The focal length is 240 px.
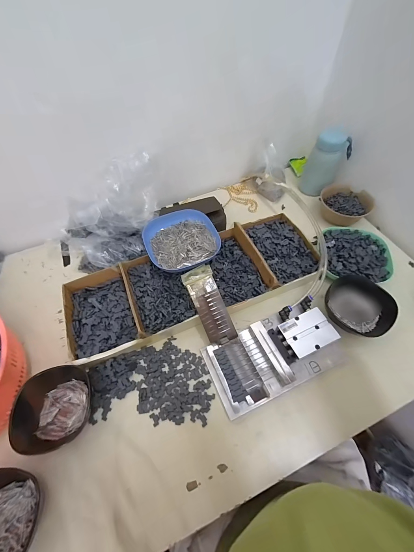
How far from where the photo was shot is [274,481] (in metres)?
0.325

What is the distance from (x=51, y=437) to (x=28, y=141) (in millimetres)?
609

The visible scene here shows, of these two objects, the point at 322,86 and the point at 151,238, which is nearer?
the point at 151,238

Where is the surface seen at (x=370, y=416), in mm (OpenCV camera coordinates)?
(246, 212, 355)

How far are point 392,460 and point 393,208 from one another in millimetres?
710

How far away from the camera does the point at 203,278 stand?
42.0 centimetres

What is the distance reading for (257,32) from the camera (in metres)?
0.588

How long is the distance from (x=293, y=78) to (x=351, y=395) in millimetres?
722

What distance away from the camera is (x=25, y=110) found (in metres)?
0.517

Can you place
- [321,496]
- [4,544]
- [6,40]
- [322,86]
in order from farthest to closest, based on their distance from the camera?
[322,86] → [6,40] → [4,544] → [321,496]

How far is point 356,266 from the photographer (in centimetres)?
47.7

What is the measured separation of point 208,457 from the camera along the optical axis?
1.115 feet

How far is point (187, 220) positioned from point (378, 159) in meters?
0.419

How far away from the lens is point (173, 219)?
0.507 metres

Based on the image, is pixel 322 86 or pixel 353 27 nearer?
pixel 353 27

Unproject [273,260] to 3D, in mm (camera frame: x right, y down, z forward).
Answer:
(135, -32, 479)

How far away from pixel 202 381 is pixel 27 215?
0.580 meters

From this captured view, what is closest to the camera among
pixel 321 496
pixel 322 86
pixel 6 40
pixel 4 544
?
pixel 321 496

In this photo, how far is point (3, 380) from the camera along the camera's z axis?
0.313m

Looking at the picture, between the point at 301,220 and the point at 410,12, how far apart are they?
35.2 centimetres

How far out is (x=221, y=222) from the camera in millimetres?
570

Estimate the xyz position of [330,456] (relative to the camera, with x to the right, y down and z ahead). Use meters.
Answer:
(0.246, 0.361, 0.472)

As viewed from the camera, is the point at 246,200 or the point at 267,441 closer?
the point at 267,441
